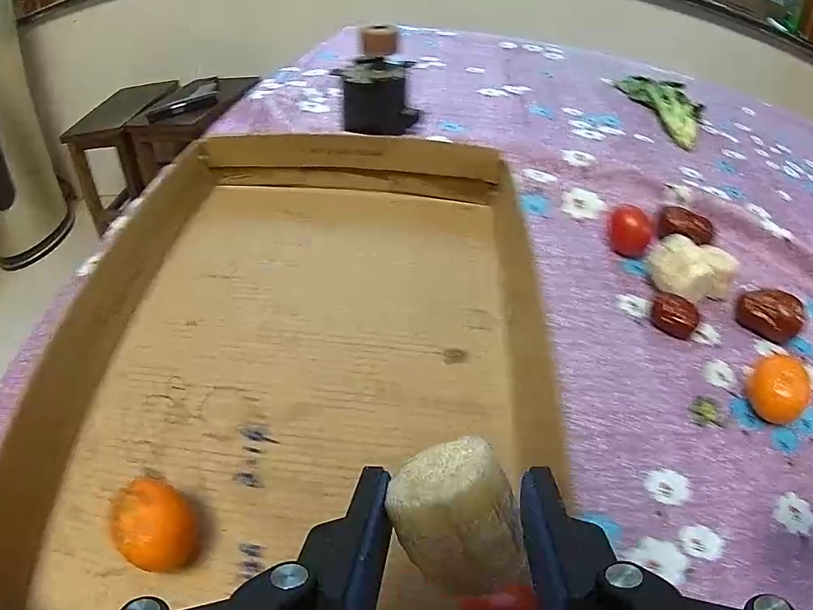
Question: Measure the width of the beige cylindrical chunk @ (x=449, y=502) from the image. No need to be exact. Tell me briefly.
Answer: Best guess: 1 inch.

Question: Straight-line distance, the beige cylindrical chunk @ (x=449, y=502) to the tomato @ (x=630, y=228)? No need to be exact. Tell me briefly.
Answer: Just about 9 inches.

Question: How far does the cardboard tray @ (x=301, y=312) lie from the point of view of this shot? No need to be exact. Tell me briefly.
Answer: About 9 inches from the camera.

